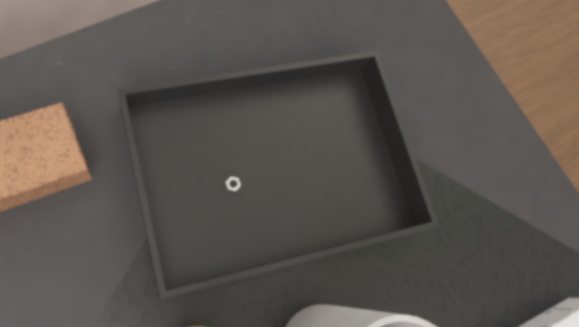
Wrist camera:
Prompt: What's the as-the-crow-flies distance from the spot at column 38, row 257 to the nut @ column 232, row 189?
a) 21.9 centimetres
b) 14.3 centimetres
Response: b

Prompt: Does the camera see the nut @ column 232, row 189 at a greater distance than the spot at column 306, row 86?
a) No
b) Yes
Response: a

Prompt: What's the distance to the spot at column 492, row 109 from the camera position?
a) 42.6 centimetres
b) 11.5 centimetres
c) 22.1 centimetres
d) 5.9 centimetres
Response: a

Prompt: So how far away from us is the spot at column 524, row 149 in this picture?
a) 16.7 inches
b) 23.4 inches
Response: a

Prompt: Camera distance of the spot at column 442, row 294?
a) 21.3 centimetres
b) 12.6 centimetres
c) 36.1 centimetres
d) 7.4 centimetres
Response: c

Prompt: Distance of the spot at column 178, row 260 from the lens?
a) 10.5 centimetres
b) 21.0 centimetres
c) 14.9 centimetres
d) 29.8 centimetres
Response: d

